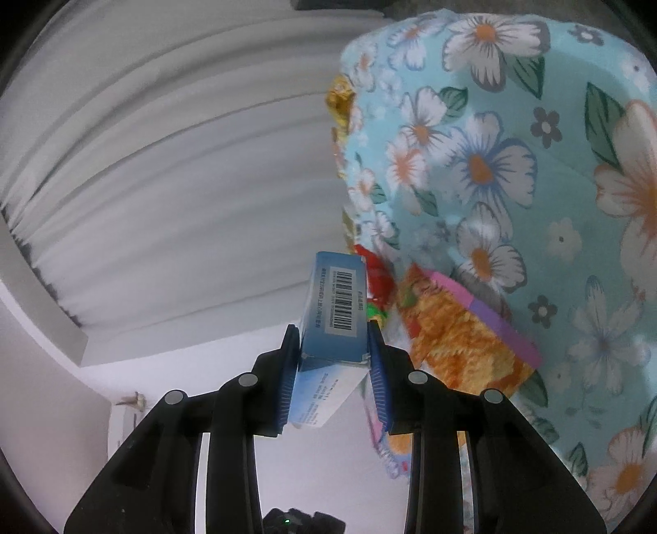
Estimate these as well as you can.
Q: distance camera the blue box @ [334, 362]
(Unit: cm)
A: approximately 10.4cm
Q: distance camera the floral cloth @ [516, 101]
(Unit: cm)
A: approximately 6.9cm
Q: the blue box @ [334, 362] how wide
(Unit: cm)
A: approximately 3.0cm
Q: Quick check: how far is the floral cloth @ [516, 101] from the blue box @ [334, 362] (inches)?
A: approximately 5.7in
